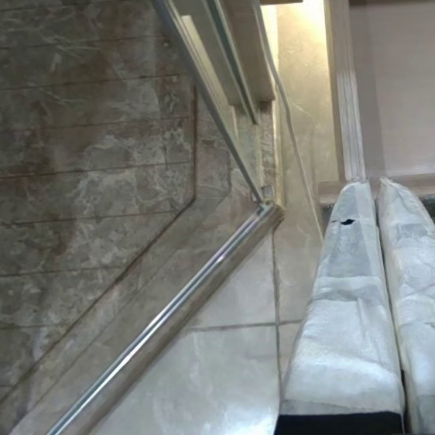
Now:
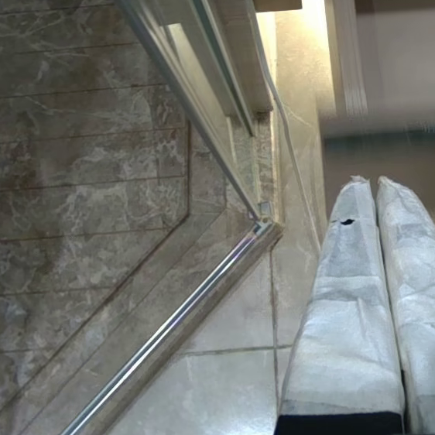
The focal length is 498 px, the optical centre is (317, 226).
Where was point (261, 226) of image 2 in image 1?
[264, 208]
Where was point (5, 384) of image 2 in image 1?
[22, 358]
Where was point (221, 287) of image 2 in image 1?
[226, 266]
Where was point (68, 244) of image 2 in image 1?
[80, 227]
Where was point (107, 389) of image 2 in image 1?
[118, 362]
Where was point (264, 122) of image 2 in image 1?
[266, 111]
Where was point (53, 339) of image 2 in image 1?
[67, 315]
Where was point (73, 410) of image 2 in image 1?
[86, 382]
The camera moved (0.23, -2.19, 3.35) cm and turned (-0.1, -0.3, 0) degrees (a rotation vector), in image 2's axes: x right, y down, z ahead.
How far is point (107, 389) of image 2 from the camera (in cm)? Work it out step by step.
Match in image 1: (118, 362)
Lens distortion: small
With the camera's turn undone = (118, 362) rotated by (0.1, 0.3, 0) degrees = (121, 361)
Disparity in y = 361 - 389 = -28 px
Pixels from centre = 361 - 226 = 135 px
Depth = (focal length * move down - pixels from centre * move ahead) / disparity = (498 * (-2.19) - 135 * 3.35) / (-28) = (-1090.62 - 452.25) / (-28) = -1542.87 / (-28) = 55.1 cm
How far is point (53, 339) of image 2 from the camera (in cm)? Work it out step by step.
Match in image 1: (67, 315)
Lens distortion: small
With the camera's turn undone = (67, 315) rotated by (0.1, 0.3, 0) degrees = (70, 314)
Disparity in y = 314 - 339 = -25 px
Pixels from centre = 314 - 226 = 88 px
Depth = (focal length * move down - pixels from centre * move ahead) / disparity = (498 * (-2.19) - 88 * 3.35) / (-25) = (-1090.62 - 294.8) / (-25) = -1385.42 / (-25) = 55.4 cm
